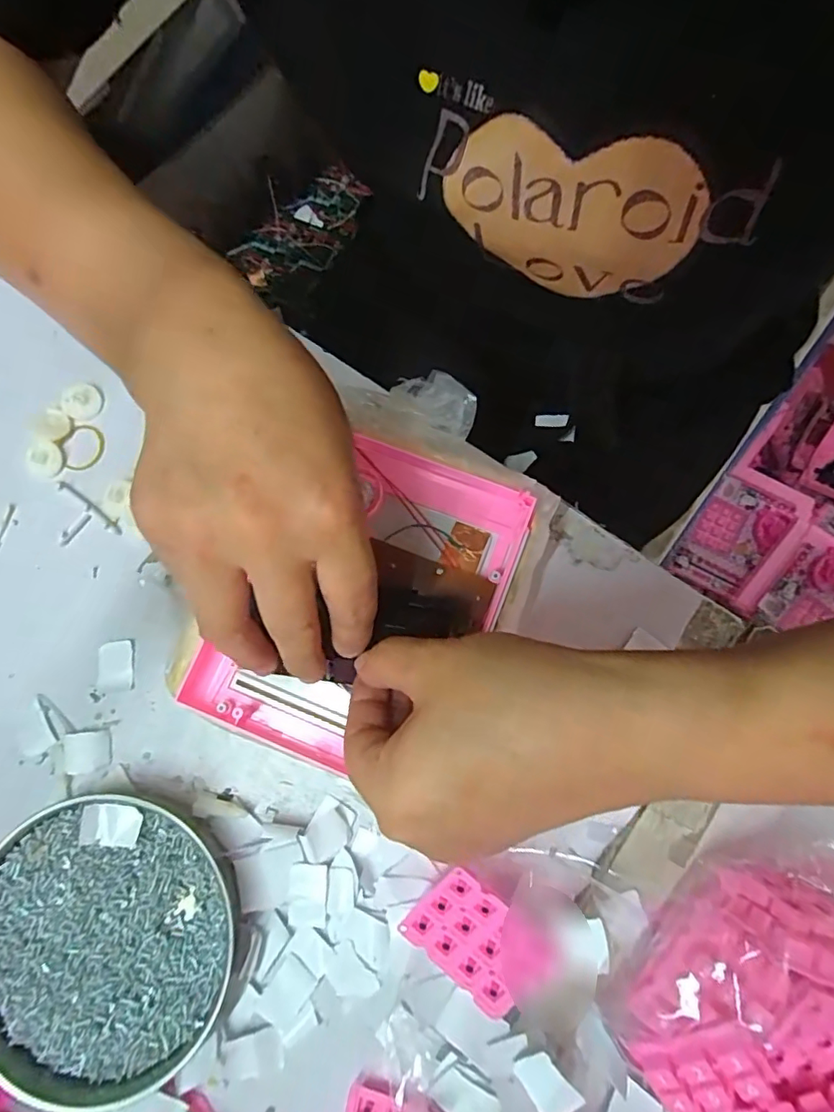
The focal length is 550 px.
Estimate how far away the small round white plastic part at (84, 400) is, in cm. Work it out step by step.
Endpoints: (59, 402), (104, 402)
Actual size ≈ 2.8 cm
Size in pixels = 104 - 59 = 45 px
Distance from the camera = focal length * actual size / size in pixels = 550 * 2.8 / 45 = 34.2 cm
